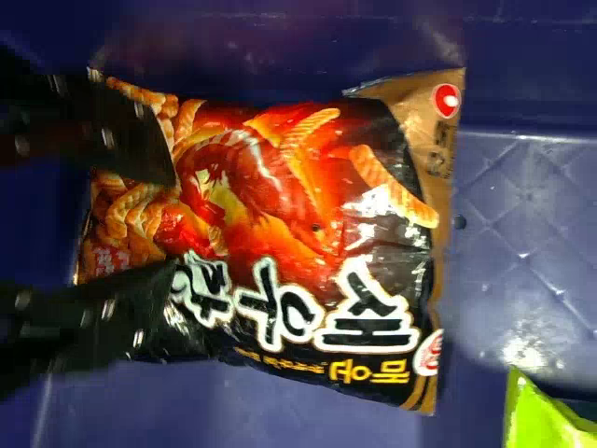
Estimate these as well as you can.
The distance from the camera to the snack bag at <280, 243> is 17.5 centimetres.
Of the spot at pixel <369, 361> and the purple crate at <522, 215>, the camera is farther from the purple crate at <522, 215>.
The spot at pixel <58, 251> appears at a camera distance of 22.5 centimetres.
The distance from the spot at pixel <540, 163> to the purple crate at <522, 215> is 3.2 centimetres.
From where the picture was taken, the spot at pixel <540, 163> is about 21.2 centimetres away.
